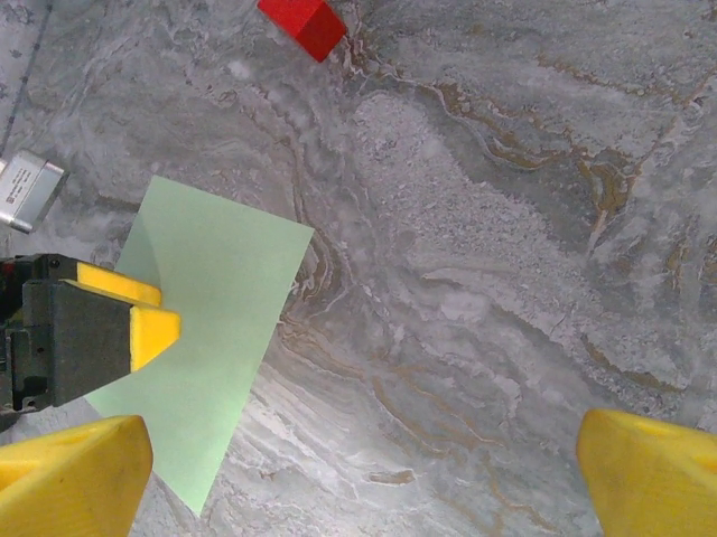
[INFO] depth at the small red block @ (309, 21): 28 cm
[INFO] depth at the paper @ (222, 257): 32 cm
[INFO] left or right from the fingertips to the small red block @ (309, 21): Left
[INFO] the paper @ (222, 257) left-right offset relative to the gripper: 10 cm to the left
[INFO] Vertical direction from the gripper axis to the small red block @ (309, 21) in wrist view: Up
